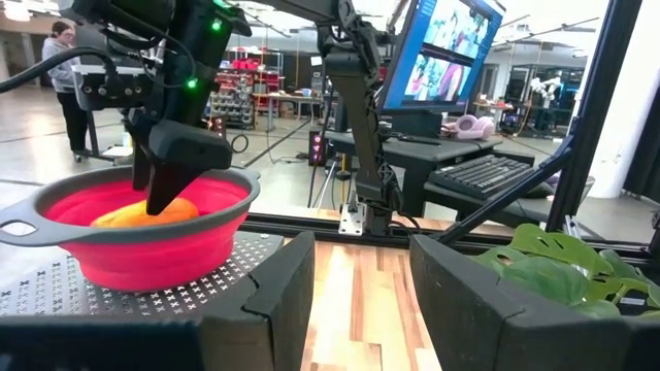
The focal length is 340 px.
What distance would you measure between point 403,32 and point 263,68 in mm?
4480

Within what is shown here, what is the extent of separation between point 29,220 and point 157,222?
10.4 centimetres

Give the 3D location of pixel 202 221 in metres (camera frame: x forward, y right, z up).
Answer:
(0.273, -0.107, -0.027)

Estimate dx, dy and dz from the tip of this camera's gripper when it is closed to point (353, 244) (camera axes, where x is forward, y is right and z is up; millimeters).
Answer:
(597, 33, -99)

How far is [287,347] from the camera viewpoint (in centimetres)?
7.0

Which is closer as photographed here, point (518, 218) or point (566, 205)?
point (566, 205)

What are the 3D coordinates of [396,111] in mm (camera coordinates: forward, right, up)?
(994, 189, 229)

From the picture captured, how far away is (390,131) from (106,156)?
362.1 cm

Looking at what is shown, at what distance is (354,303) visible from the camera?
1.719 ft

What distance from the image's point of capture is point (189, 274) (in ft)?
1.00

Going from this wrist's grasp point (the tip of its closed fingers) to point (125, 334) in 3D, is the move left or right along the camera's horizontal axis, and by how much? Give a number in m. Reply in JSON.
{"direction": "left", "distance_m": 0.032}

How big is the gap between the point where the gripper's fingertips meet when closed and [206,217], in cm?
20.3

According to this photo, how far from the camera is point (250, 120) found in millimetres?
5206

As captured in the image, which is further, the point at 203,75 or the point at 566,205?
the point at 566,205

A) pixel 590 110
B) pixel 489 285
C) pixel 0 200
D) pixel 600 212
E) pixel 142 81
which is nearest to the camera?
pixel 489 285

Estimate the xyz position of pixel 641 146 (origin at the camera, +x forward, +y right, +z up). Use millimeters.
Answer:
(3577, 3343, 453)

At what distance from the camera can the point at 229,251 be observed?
1.154 feet

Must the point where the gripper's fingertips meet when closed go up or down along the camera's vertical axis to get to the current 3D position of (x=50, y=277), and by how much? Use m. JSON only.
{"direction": "down", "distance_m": 0.066}

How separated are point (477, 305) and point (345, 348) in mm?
410

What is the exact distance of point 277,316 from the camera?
0.204ft

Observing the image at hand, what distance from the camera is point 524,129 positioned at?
4952 millimetres

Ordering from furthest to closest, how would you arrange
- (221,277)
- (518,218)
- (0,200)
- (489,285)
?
(0,200) > (518,218) > (221,277) > (489,285)

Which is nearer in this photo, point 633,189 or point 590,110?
point 590,110

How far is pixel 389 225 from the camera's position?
2.380 feet

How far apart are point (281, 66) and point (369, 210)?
4.70 m

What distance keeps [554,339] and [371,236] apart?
0.68 metres

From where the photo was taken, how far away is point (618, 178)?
3.62m
